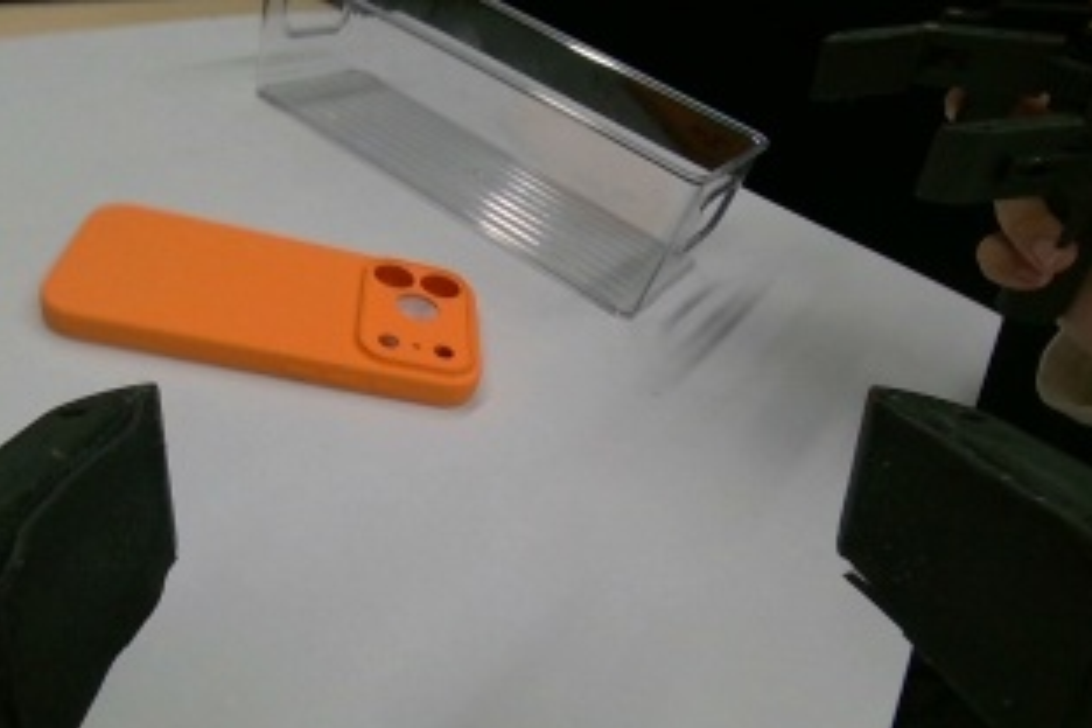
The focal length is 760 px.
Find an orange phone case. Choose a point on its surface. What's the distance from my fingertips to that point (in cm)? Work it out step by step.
Where the fingertips would meet: at (526, 433), depth: about 11.2 cm
Orange phone case: at (173, 285), depth: about 26.7 cm
Ahead = object depth - fingertip depth = 26.7 - 11.2 = 15.5 cm
Right of the fingertips: about -11.0 cm
Down from the fingertips: about -5.0 cm
Distance = sqrt(ahead^2 + right^2 + down^2) = sqrt(15.5^2 + (-11.0)^2 + (-5.0)^2) = 19.7 cm
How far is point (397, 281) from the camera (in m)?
0.313
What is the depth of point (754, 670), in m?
0.227
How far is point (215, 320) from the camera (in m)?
0.259
